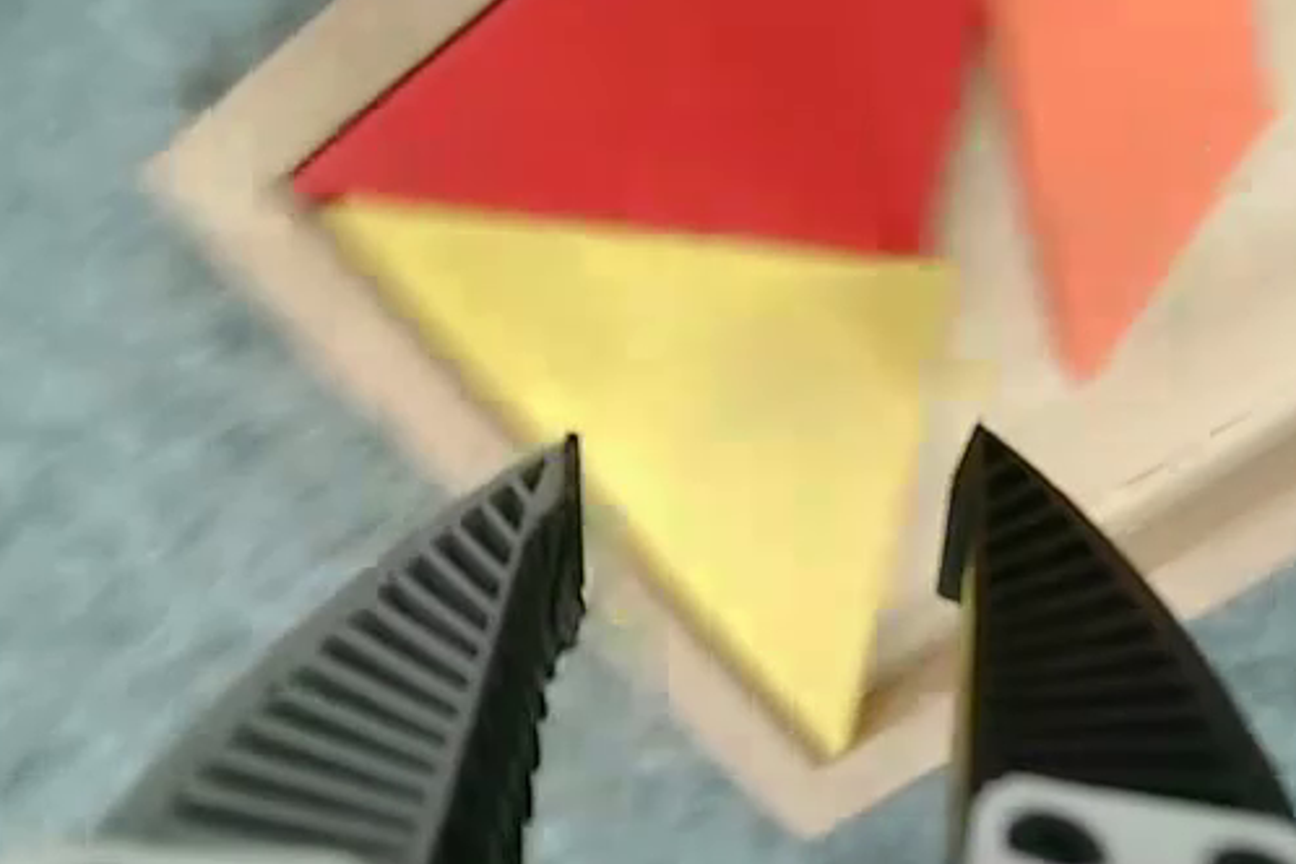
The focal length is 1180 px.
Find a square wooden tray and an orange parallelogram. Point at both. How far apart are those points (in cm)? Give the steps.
Square wooden tray: at (204, 191), depth ≈ 12.7 cm
Orange parallelogram: at (1128, 35), depth ≈ 12.6 cm
Gap across the image ≈ 10.0 cm
Depth gap = 12.7 - 12.6 = 0.1 cm
Total distance = sqrt(gap across the image^2 + depth gap^2) = sqrt(10.0^2 + 0.1^2) = 10.0 cm
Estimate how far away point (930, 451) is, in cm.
14.6
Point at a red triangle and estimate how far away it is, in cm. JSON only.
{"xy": [737, 35], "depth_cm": 12.1}
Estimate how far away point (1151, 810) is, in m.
0.07
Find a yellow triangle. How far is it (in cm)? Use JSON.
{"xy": [711, 399], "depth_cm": 13.5}
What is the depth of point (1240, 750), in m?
0.08
